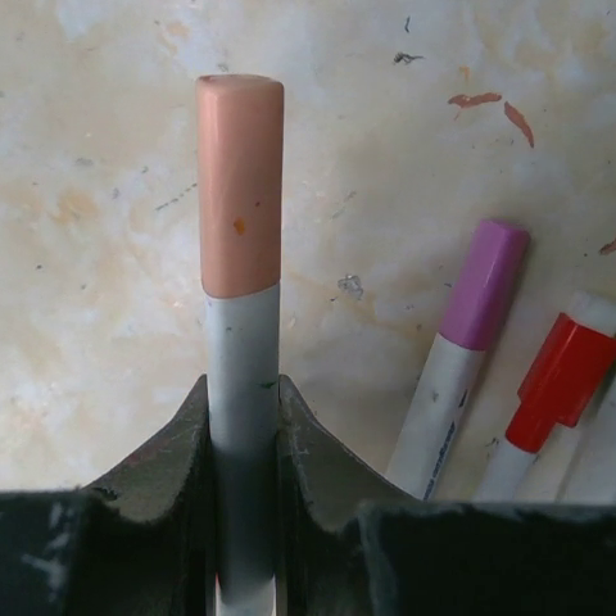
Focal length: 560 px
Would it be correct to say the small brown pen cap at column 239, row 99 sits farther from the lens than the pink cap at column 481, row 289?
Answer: no
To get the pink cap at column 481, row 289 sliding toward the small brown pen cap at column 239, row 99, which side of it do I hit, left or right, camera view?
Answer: right
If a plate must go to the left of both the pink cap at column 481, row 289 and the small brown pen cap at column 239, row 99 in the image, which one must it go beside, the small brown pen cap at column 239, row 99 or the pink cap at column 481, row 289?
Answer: the small brown pen cap
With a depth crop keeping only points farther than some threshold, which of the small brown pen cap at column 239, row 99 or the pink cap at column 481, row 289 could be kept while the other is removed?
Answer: the pink cap
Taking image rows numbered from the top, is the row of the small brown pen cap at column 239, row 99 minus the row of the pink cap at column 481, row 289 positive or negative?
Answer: negative
